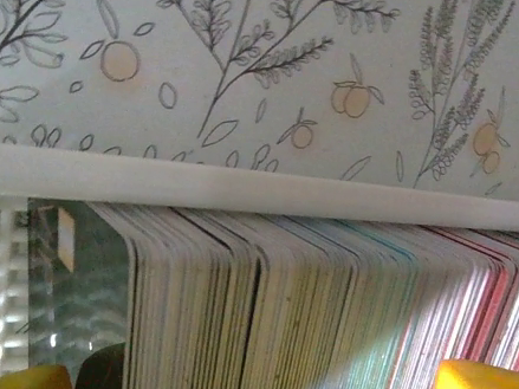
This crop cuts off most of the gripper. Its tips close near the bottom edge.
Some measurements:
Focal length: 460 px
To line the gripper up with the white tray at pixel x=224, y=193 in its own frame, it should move 0.006 meters left and 0.038 meters up.
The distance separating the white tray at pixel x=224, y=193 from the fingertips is 0.040 meters.
